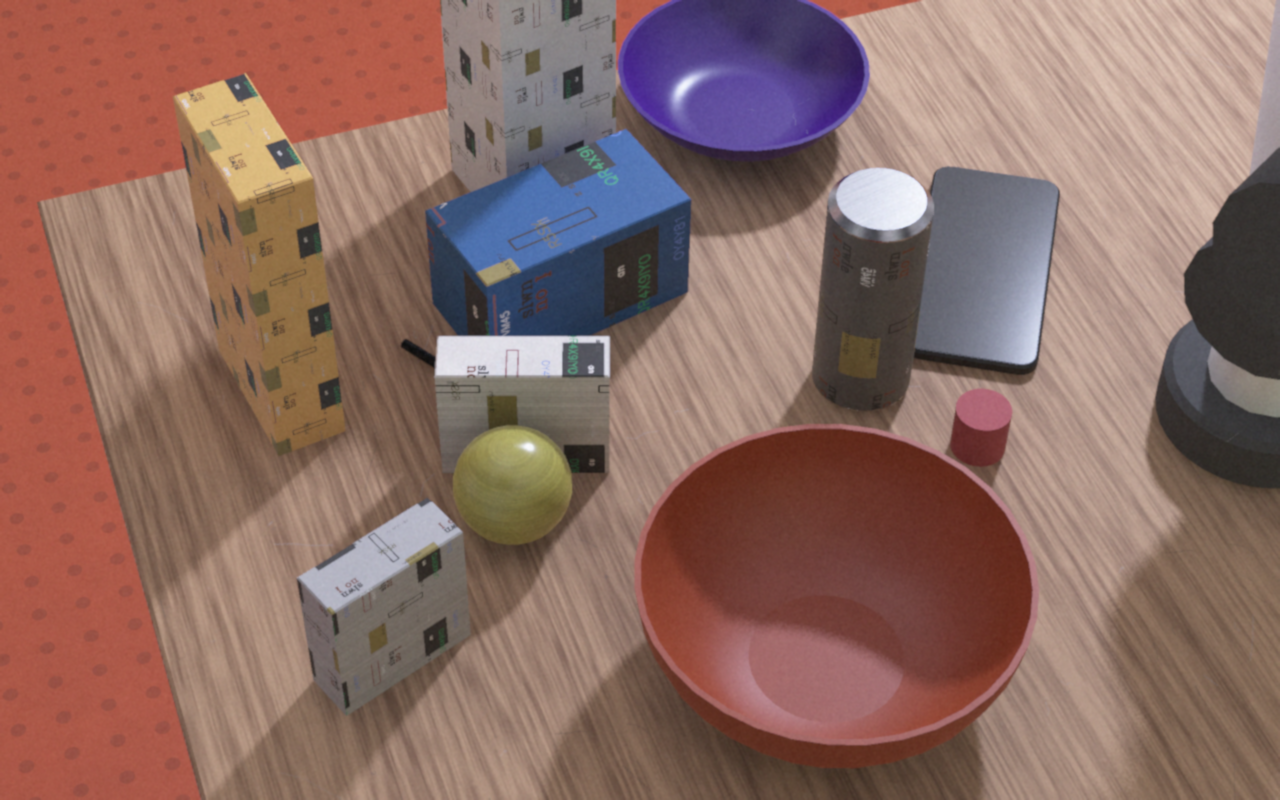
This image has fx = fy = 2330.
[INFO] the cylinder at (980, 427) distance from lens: 4 feet
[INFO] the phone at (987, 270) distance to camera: 4 feet
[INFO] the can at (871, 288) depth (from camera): 4 feet
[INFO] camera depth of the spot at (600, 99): 4 feet
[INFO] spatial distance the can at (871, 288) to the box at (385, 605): 1 foot
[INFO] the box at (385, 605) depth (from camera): 4 feet
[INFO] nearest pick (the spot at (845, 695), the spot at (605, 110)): The spot at (845, 695)
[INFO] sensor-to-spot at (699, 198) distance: 4 feet
